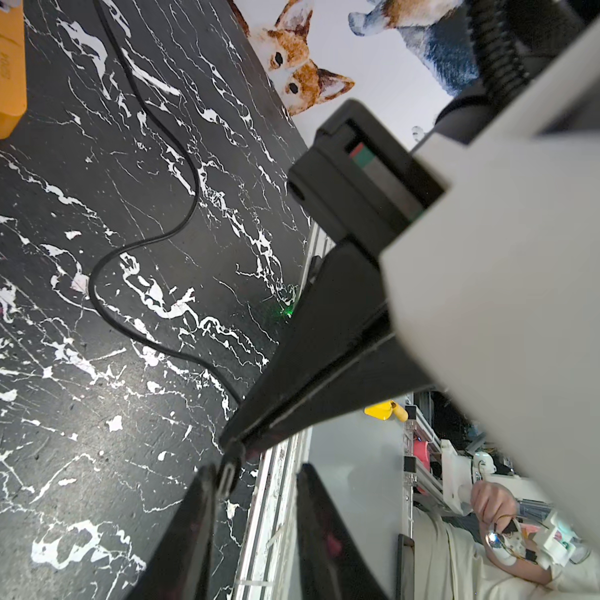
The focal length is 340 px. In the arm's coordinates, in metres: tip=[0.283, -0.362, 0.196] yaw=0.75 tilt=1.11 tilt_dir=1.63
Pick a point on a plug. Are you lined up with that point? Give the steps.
Plug: at (231, 475)
Where the gripper would land if lowered vertically: (20, 440)
Gap right in the image: about 0.006 m
Gap up in the image: about 0.000 m
Image right, in the arm's axes = (cos(yaw), sin(yaw)) = (cos(0.75), sin(0.75)) = (0.732, 0.682)
Image up, in the arm's axes = (-sin(yaw), cos(yaw)) = (-0.682, 0.732)
Move = gap right * image right + gap up * image up = 0.006 * (0.732, 0.682) + 0.000 * (-0.682, 0.732) = (0.004, 0.004) m
Goal = tip + move = (0.283, -0.362) + (0.004, 0.004) = (0.287, -0.358) m
Length of the move = sqrt(0.004^2 + 0.004^2) = 0.006 m
Lined up (within 0.02 m)? 0.006 < 0.02, so yes
